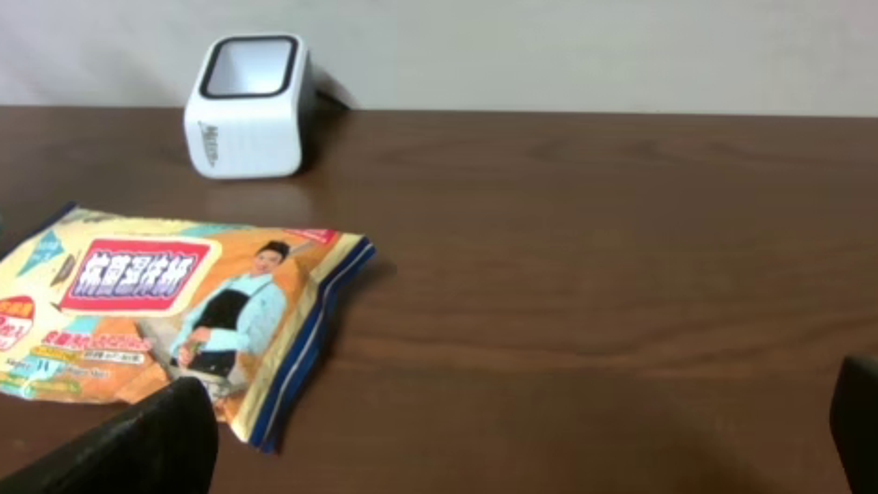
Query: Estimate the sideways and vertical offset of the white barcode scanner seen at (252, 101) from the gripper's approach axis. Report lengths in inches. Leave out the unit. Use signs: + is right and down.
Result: (-8.0, 2.0)
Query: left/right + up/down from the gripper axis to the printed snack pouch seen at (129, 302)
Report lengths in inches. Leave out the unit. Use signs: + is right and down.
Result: (-7.8, 4.0)
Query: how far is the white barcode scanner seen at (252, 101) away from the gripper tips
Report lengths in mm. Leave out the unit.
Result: 440
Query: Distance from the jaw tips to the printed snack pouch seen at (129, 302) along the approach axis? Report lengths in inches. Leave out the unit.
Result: 7.3
